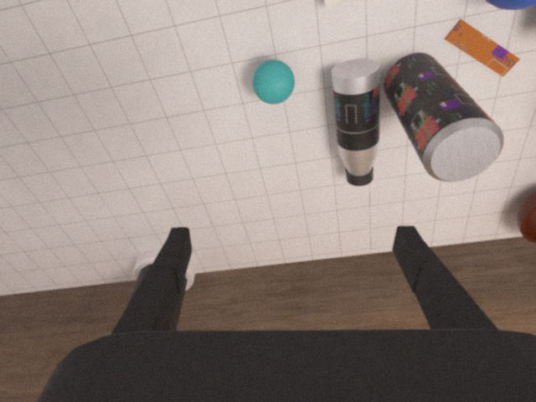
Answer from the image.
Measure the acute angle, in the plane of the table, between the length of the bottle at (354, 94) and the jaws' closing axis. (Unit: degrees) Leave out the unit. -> 79
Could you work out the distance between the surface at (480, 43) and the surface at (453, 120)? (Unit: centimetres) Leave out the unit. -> 14.0
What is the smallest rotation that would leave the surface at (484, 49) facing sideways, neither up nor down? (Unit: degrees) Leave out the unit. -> 90
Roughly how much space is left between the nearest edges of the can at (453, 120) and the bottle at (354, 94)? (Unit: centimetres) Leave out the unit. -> 0.8
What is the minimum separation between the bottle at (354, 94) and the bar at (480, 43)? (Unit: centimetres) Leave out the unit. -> 6.4
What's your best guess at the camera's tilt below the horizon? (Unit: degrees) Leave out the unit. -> 49
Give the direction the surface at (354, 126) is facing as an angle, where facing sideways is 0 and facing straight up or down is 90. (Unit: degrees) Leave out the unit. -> 74
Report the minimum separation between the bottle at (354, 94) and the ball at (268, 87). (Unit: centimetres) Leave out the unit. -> 3.4
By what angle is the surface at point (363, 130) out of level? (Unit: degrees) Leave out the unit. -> 5
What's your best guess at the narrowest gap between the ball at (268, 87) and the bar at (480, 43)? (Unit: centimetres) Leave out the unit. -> 13.9
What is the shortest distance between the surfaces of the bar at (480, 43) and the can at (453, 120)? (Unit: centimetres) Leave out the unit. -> 1.6
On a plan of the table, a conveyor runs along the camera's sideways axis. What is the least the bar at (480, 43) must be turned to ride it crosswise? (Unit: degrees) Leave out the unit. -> 64
